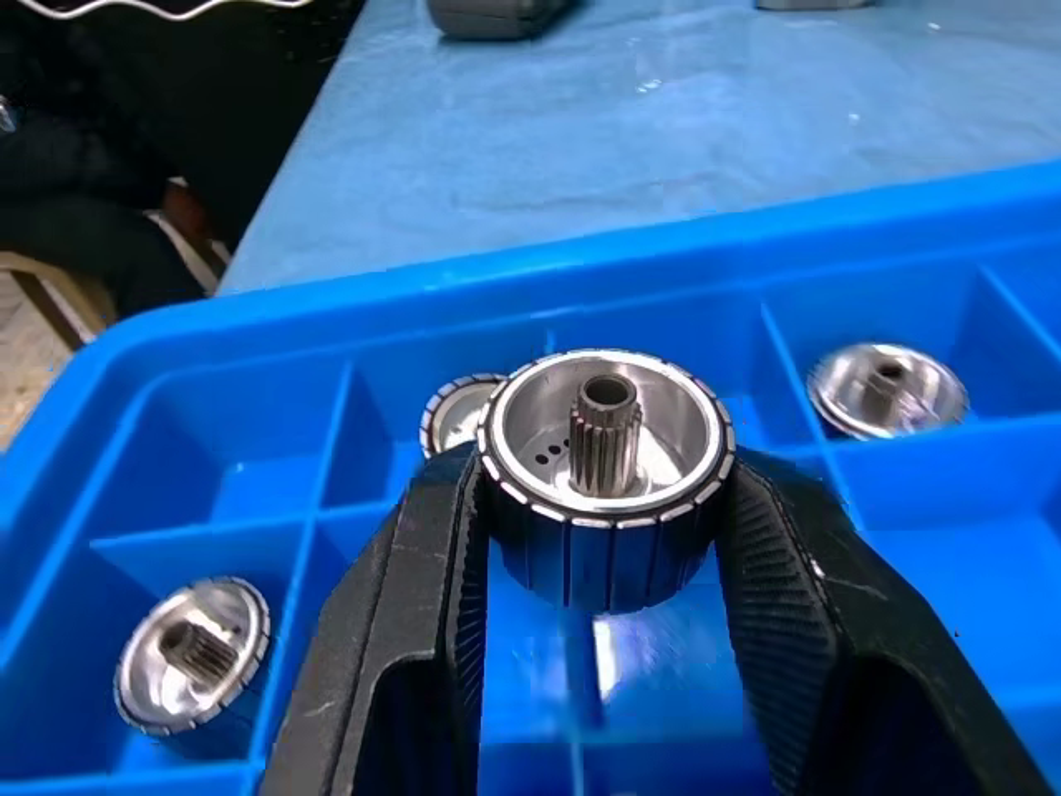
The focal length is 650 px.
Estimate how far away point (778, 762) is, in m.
0.070
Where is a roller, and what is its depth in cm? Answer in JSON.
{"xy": [607, 453], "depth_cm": 8.3}
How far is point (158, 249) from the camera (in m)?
1.063
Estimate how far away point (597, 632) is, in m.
0.145
